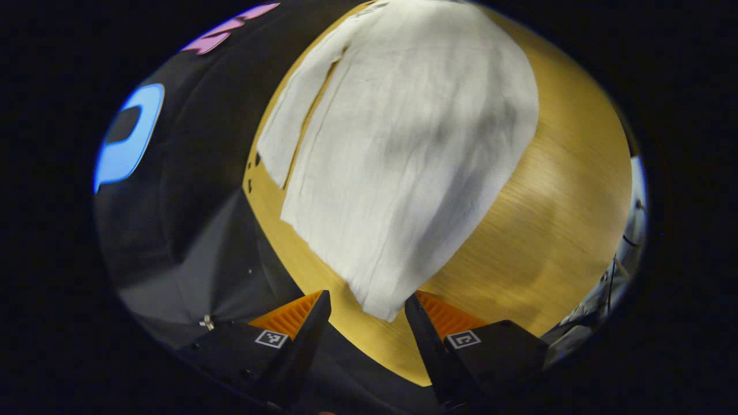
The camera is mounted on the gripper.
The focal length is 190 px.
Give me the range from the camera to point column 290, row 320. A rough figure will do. ~8 cm
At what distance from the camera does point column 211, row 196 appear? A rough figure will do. ~46 cm
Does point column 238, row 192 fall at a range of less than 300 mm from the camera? no
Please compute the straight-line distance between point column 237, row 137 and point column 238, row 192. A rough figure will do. ~24 cm
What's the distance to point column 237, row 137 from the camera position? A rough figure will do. ~45 cm
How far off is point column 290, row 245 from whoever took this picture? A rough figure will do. ~30 cm
